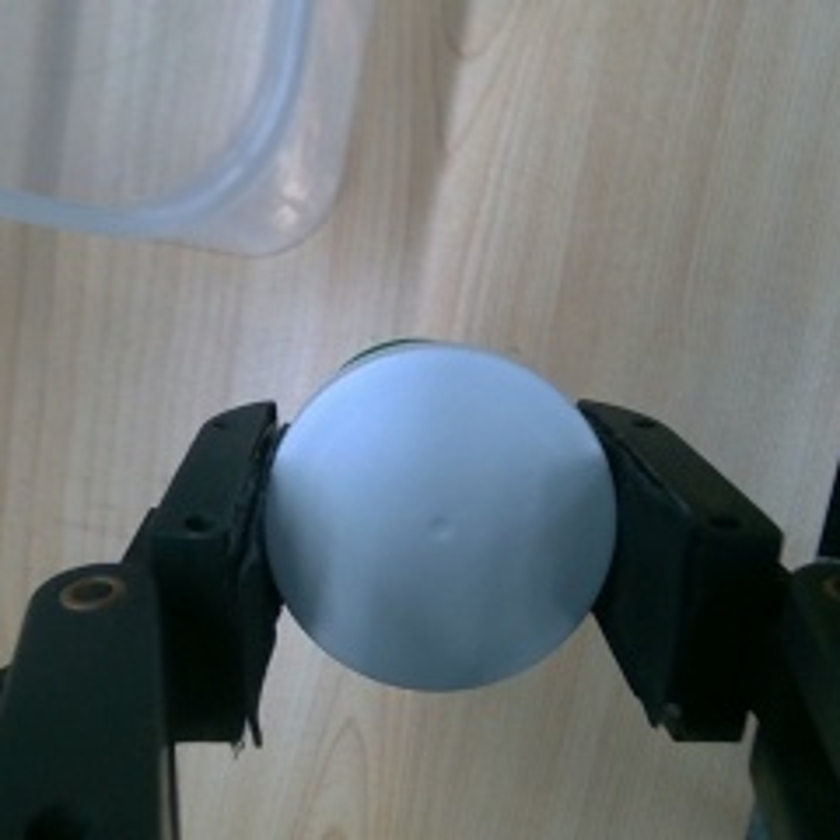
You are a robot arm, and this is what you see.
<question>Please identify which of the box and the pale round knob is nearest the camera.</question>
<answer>pale round knob</answer>
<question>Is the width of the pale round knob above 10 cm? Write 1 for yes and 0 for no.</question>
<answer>0</answer>
